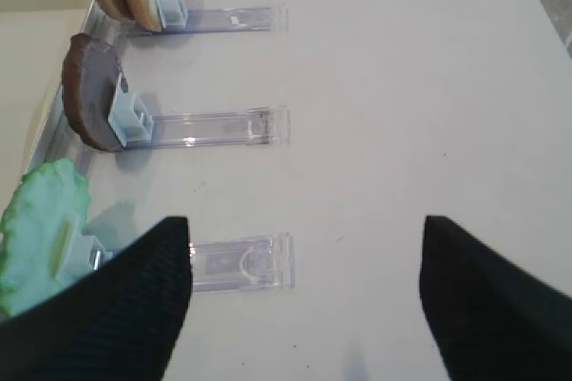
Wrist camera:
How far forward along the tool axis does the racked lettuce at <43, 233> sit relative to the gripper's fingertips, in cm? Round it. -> The racked lettuce at <43, 233>: 13 cm.
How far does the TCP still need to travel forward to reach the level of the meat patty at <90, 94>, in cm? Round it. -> Estimated 23 cm.
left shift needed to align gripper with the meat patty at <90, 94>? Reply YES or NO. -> YES
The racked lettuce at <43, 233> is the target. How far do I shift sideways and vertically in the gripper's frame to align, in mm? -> Go 152 mm to the left and 76 mm down.
